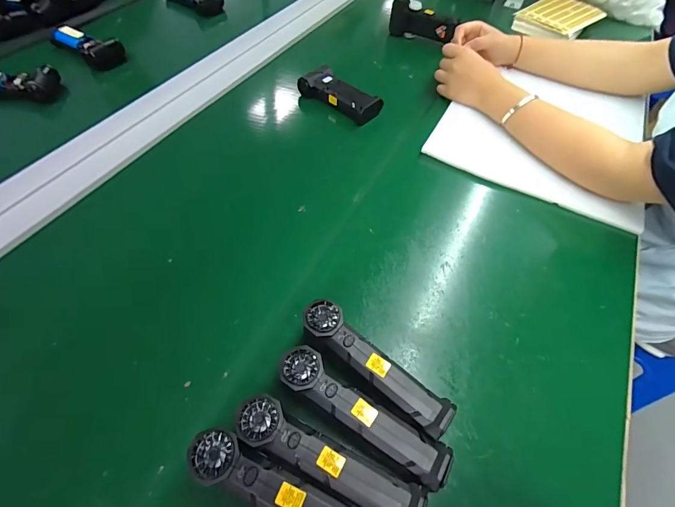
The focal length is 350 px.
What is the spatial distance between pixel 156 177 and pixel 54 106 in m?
0.249

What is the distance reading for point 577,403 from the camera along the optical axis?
350mm

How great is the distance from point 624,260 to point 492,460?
32.0cm

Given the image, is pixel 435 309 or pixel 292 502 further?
pixel 435 309

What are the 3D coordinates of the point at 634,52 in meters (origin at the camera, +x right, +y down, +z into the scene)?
(0.518, -0.350, 0.612)

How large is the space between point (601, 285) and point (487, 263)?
0.458ft

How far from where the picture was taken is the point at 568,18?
818 mm

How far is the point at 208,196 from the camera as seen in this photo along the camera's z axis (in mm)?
1003

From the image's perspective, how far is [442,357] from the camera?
1.227 ft

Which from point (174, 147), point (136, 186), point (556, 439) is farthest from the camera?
point (174, 147)

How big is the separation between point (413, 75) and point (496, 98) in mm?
202

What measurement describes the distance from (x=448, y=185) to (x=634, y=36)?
782 mm

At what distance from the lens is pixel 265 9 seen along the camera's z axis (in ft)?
3.962

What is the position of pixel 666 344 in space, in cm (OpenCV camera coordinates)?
(61.8, 17.0, 65.9)

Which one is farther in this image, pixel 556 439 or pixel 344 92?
pixel 344 92

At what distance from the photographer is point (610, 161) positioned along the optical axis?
457mm

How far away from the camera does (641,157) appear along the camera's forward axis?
43.7 cm

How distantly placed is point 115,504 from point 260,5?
4.527 ft

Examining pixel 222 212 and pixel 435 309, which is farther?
pixel 222 212

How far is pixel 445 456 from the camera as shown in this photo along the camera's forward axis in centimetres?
26.8

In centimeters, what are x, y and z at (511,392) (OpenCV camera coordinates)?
(17.6, 14.0, 35.5)

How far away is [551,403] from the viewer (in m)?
0.351

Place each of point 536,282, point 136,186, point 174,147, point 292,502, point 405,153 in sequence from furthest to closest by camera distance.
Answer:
1. point 174,147
2. point 136,186
3. point 405,153
4. point 536,282
5. point 292,502
